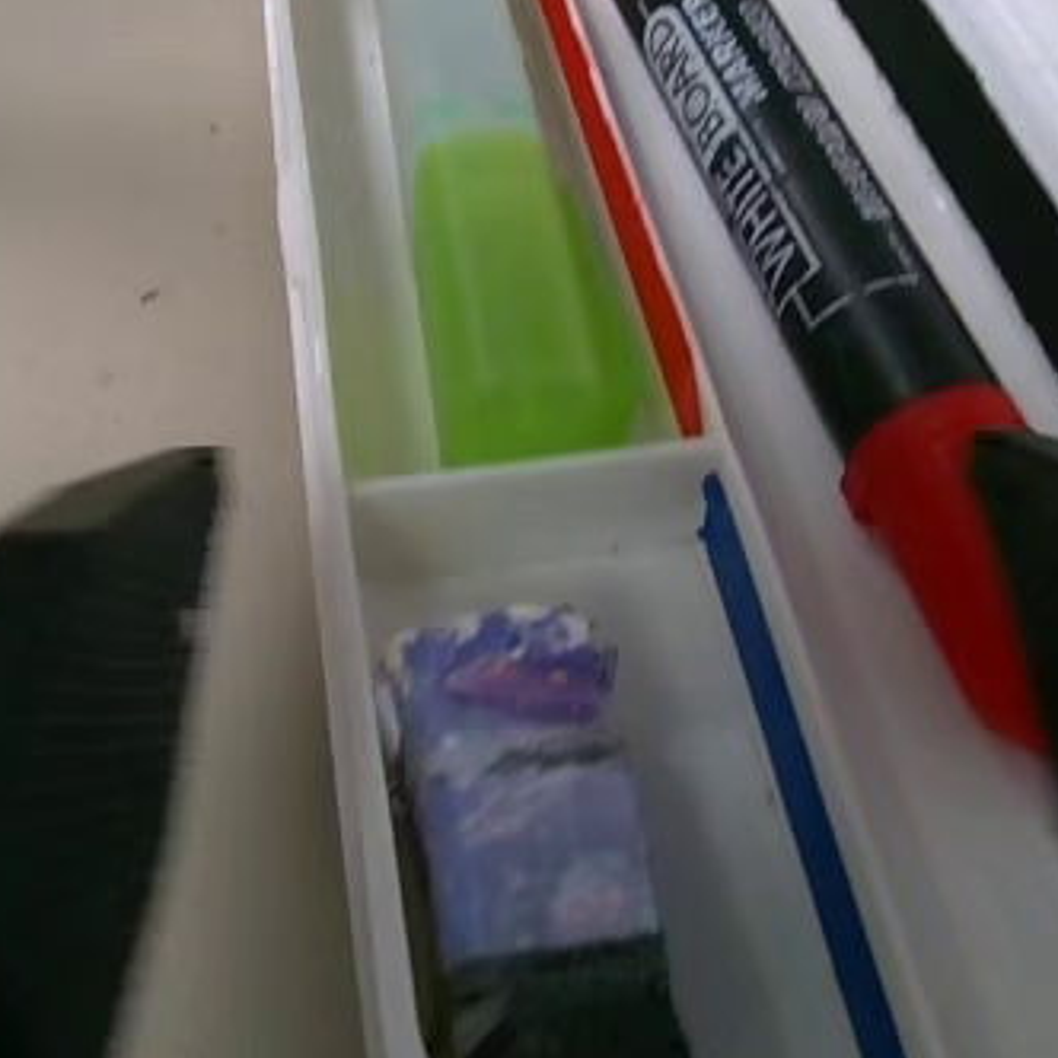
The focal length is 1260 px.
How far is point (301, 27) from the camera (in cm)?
19.0
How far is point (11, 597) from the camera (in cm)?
7.1
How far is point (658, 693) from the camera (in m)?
0.13
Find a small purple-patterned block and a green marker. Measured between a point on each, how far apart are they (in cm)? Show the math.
Small purple-patterned block: pixel (524, 868), depth ≈ 9.7 cm
Green marker: pixel (470, 231), depth ≈ 14.4 cm
Offset in the image plane ≈ 5.5 cm
Depth offset = 14.4 − 9.7 = 4.7 cm
Distance = √(offset in the image plane² + depth offset²) = √(5.5² + 4.7²) = 7.2 cm
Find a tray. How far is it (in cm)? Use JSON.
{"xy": [310, 246], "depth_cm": 14.7}
